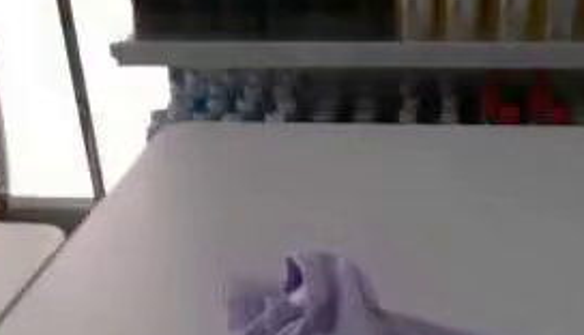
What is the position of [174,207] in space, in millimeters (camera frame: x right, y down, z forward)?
(-82, 28, 500)

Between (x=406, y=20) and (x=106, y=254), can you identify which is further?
(x=406, y=20)

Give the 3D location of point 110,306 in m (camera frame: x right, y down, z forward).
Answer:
(-0.102, 0.078, 0.399)

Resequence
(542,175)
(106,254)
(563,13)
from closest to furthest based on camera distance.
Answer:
(106,254), (542,175), (563,13)

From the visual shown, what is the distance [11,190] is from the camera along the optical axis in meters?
2.08

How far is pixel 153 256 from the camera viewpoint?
1.454ft

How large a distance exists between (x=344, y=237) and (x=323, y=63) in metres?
0.70

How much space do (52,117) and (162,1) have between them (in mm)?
930

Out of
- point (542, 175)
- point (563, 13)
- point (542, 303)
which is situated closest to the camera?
point (542, 303)

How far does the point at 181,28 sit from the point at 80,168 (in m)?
0.96

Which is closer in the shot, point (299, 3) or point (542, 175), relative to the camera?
point (542, 175)

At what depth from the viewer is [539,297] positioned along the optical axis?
0.38 meters

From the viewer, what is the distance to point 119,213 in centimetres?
49.4

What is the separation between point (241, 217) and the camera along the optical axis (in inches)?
18.90

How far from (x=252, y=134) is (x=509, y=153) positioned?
0.695 feet

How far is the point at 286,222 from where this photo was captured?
474 millimetres

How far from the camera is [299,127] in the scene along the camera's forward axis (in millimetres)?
618

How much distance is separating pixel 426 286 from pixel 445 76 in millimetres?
920

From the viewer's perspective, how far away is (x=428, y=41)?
109.4cm

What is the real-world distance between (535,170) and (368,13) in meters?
0.64

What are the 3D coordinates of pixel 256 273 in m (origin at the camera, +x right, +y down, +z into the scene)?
(-0.021, 0.063, 0.420)

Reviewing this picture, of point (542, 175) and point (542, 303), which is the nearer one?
point (542, 303)

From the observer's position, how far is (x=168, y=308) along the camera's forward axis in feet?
1.29
